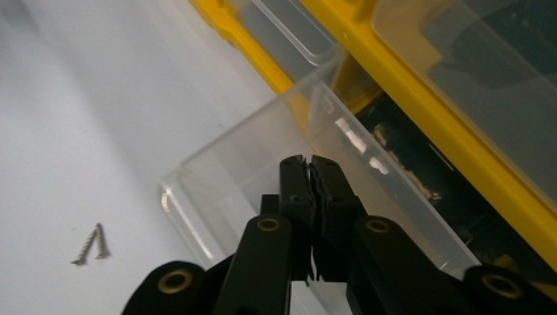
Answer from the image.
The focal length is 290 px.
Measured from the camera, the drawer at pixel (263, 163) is 21.1 centimetres away.
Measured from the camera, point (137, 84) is 22.9 centimetres away.
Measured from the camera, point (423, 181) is 19.3 centimetres away.
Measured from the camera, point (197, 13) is 24.5 centimetres away.
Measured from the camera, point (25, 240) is 19.8 centimetres away.
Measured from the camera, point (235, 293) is 5.0 centimetres away.
